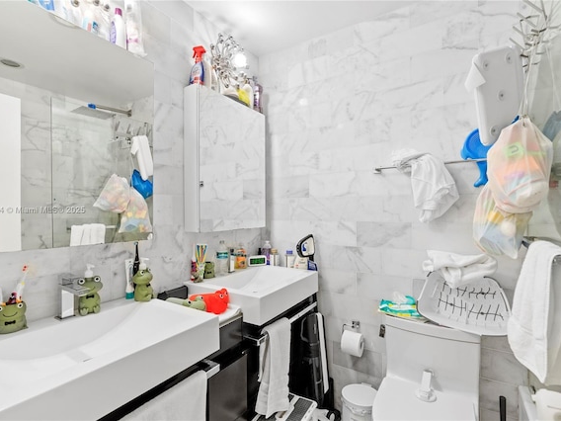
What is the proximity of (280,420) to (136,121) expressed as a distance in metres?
1.73

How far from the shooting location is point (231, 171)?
6.31 ft

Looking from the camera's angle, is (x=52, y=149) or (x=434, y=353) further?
(x=434, y=353)

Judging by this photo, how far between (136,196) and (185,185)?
12.3 inches

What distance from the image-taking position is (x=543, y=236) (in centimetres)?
105

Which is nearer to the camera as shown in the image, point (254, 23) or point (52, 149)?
point (52, 149)

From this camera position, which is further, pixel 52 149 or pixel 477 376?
pixel 477 376

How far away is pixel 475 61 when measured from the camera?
1.13 m

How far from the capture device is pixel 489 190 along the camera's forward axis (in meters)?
1.19

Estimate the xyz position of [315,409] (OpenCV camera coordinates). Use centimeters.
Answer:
(21, 121, 183)

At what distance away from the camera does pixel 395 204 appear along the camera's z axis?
1.78 m

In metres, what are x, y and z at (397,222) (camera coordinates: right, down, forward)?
(0.69, 0.07, 1.78)

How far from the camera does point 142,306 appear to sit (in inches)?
51.0

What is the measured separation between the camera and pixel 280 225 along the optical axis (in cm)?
223

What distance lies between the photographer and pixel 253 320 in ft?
4.65

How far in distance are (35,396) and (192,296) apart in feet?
2.62

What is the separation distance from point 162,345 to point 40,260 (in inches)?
23.7

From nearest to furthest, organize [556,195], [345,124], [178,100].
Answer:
[556,195]
[178,100]
[345,124]

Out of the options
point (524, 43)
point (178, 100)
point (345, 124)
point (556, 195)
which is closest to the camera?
point (556, 195)

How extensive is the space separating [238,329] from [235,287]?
0.47m

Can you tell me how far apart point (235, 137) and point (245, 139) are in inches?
3.9

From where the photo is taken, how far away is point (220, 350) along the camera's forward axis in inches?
51.0

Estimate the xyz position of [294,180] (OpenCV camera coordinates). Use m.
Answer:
(0.10, -0.22, 2.16)
